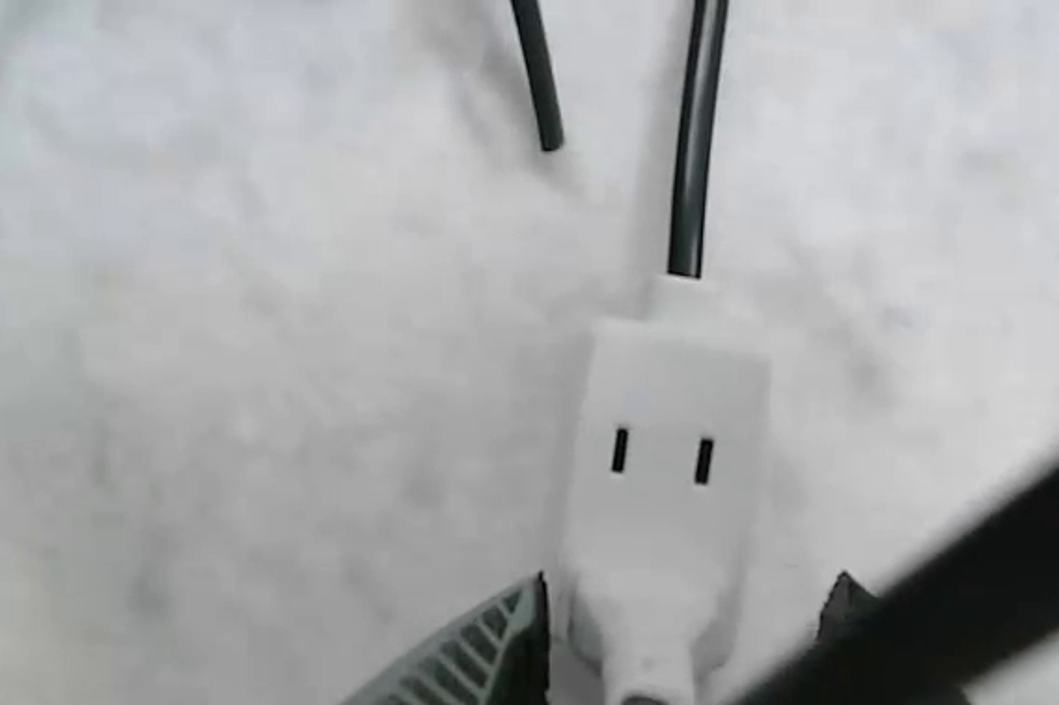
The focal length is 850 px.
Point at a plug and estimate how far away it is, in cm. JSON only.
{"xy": [673, 428], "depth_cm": 11.2}
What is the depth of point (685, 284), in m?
0.116
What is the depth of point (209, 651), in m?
0.136
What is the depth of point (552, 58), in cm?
11.6
